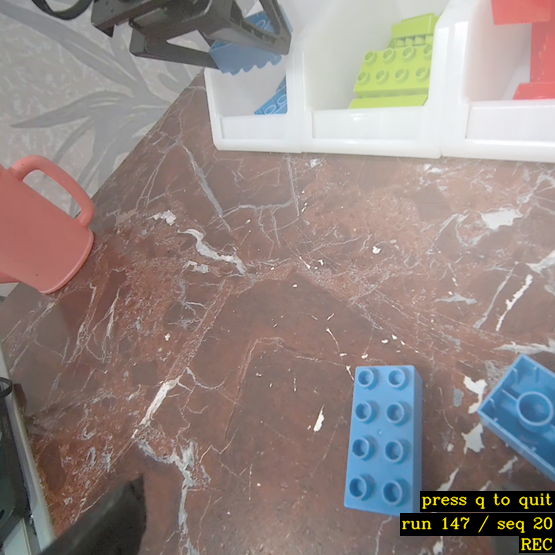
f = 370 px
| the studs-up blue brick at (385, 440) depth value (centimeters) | 17 |
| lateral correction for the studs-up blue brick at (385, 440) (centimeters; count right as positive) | 4 |
